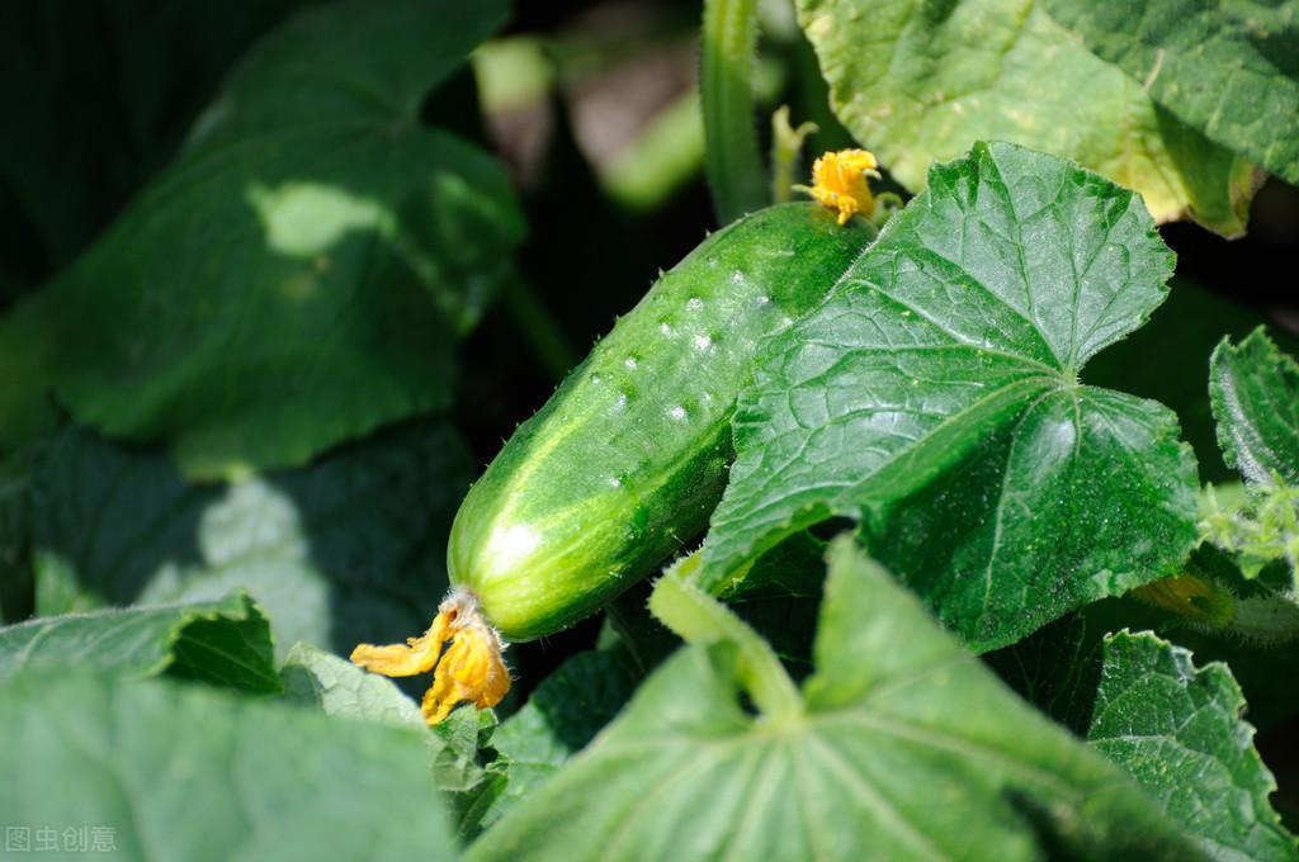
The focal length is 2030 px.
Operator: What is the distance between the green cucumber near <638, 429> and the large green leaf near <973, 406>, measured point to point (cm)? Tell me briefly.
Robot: 6.9 cm
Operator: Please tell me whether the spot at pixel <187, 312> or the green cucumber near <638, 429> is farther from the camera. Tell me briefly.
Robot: The spot at pixel <187, 312> is deeper.
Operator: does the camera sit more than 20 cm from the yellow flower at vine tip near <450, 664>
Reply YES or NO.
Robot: YES.
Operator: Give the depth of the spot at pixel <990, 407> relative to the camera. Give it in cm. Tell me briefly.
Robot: It's 36.5 cm away.
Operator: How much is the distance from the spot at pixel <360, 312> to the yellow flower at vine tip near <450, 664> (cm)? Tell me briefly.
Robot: Approximately 14.7 cm.
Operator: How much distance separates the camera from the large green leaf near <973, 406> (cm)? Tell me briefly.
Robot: That's 36.5 cm.
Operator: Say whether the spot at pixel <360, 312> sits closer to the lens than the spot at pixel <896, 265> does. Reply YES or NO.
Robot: NO.
